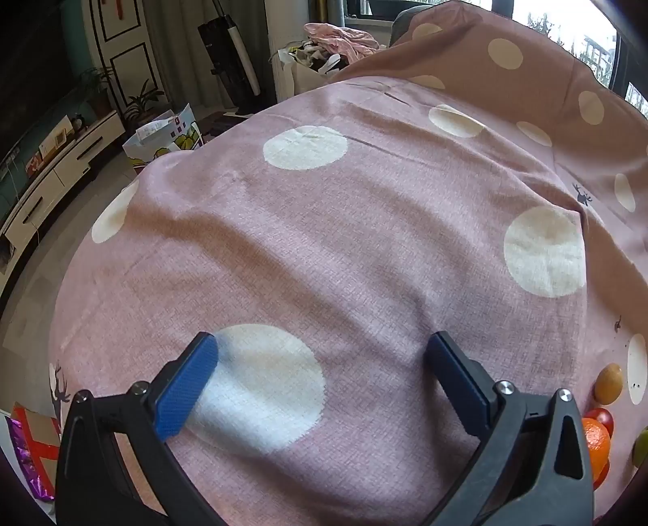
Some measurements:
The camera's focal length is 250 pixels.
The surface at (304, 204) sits 14.6 centimetres from the camera.
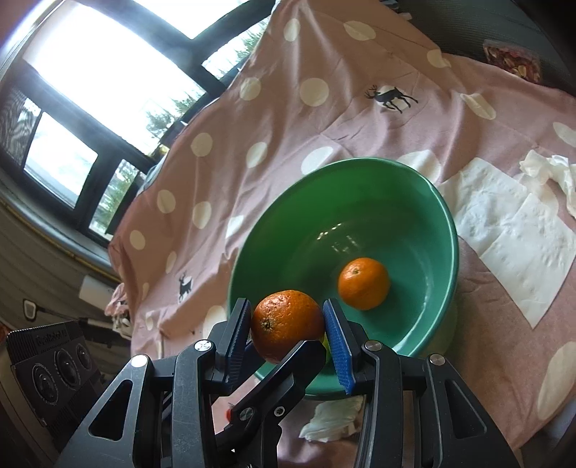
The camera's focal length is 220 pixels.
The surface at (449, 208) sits 18.4 centimetres from the camera.
